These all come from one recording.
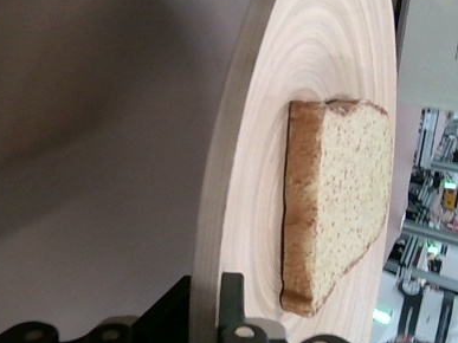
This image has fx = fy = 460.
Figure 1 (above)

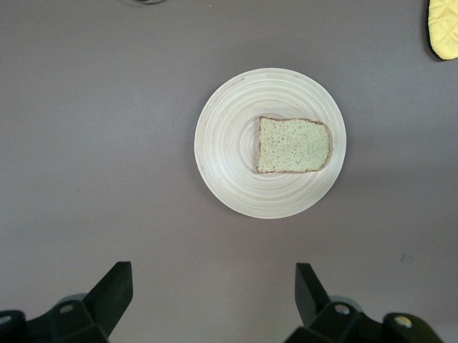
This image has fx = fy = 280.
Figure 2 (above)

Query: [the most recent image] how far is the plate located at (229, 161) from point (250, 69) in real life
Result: Approximately 196 millimeters
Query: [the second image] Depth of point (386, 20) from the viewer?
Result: Approximately 542 millimeters
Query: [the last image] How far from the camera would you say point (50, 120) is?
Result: Approximately 607 millimeters
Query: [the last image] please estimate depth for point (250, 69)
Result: Approximately 574 millimeters
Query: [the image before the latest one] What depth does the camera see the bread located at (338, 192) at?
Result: Approximately 243 millimeters
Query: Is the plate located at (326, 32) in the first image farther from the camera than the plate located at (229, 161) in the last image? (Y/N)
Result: N
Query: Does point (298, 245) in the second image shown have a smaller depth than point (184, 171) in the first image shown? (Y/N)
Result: N
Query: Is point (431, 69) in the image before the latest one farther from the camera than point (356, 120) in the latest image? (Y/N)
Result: Y
